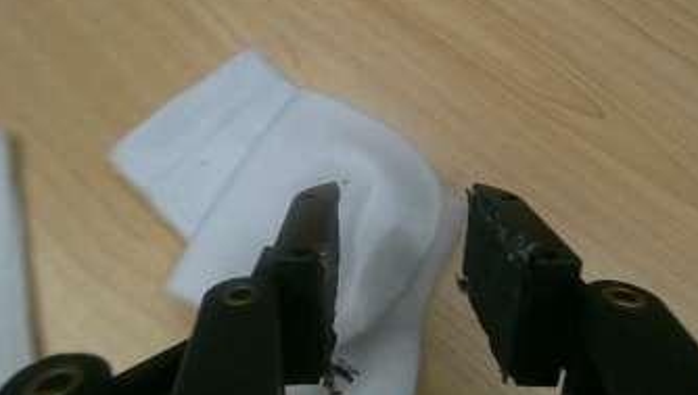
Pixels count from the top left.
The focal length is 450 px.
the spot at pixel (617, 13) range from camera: 19.9 centimetres
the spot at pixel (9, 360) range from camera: 14.4 centimetres
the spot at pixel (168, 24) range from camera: 19.9 centimetres
